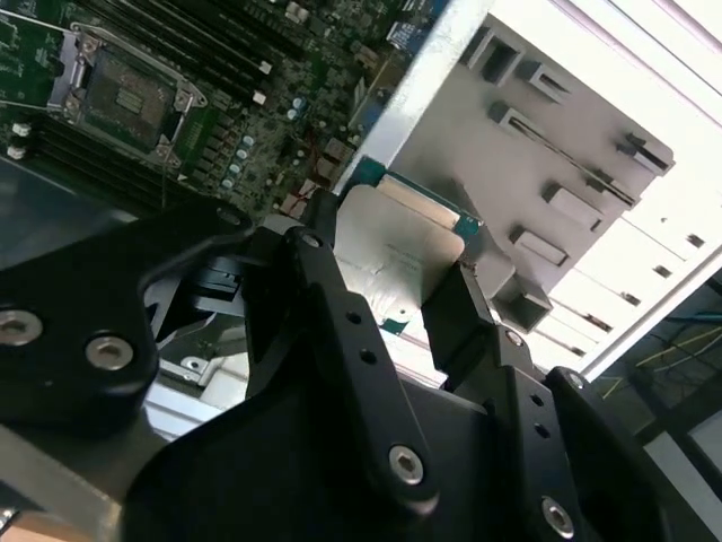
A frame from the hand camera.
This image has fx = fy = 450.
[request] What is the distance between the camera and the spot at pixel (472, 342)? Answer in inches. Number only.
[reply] 4.9
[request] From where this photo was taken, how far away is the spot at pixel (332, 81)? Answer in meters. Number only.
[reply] 0.338
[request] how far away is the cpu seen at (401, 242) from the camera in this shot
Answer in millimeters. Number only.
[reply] 142
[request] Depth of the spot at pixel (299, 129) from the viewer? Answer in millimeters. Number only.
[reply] 355
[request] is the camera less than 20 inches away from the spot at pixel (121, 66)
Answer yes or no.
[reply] yes
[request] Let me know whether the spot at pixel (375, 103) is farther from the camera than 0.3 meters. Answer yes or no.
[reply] no
